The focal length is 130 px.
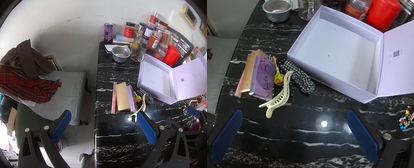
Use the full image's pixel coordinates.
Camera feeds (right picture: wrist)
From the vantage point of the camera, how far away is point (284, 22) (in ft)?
1.248

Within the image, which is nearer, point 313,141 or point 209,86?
point 313,141

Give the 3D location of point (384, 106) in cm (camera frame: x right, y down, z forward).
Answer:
(20.9, 6.6, 31.1)

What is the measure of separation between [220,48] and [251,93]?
63.7 centimetres

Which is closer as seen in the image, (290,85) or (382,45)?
(290,85)

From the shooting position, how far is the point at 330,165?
246mm

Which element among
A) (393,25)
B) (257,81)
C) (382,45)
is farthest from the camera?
(393,25)

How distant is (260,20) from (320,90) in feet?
1.020

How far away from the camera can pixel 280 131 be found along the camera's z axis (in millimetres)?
263

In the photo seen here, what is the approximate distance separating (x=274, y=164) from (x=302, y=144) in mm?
79

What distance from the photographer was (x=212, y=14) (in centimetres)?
53.8

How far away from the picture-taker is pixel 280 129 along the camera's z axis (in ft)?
0.866

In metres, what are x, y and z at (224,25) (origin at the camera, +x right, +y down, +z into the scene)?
(-0.567, -0.383, 0.642)

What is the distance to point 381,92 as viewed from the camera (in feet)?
0.804

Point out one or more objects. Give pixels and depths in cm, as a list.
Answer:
- purple carton (264,77): 25.0 cm
- small yellow clip (279,77): 26.7 cm
- soft black-and-white checked scrunchie (299,77): 28.4 cm
- black marble table (289,134): 26.2 cm
- lavender box (339,52): 35.1 cm

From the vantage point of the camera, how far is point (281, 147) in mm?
250

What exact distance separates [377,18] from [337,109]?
0.319 metres

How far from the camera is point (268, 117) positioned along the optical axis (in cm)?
25.9
